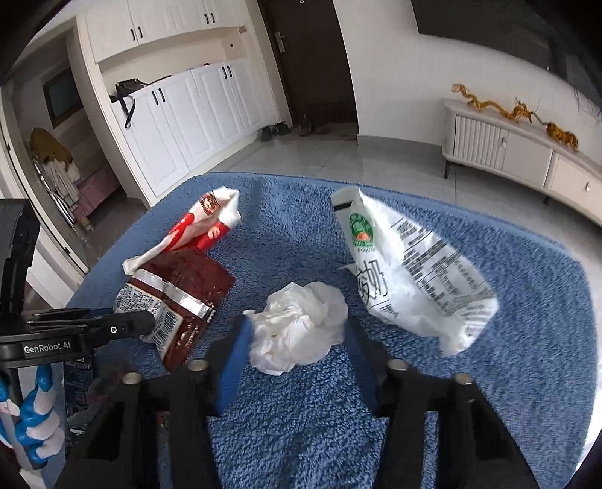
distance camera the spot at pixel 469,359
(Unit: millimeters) Approximately 96 millimeters.
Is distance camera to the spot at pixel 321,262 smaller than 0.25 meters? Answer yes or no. Yes
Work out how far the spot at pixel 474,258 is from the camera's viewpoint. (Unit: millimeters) The spot at pixel 474,258 sits about 137 millimeters away.
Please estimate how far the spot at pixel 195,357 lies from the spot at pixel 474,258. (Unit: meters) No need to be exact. ~0.21 meters
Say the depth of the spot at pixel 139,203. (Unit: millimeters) 1696 millimeters from the camera.
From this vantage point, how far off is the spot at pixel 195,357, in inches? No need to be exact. 5 inches from the camera.
